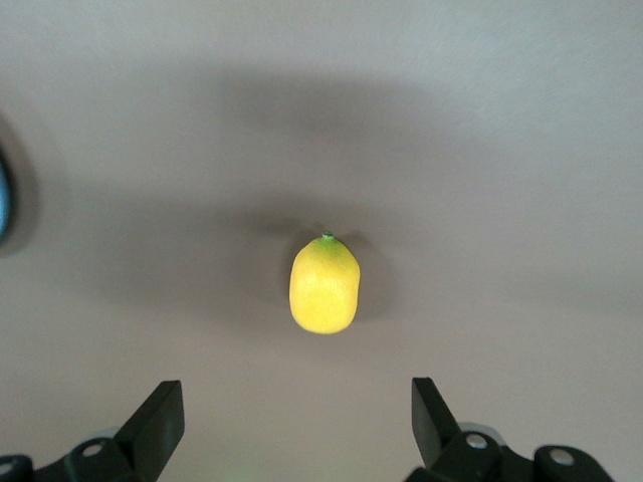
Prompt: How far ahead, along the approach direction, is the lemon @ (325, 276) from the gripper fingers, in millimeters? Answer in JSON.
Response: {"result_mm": 132}

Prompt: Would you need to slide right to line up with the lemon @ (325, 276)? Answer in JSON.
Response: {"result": true}

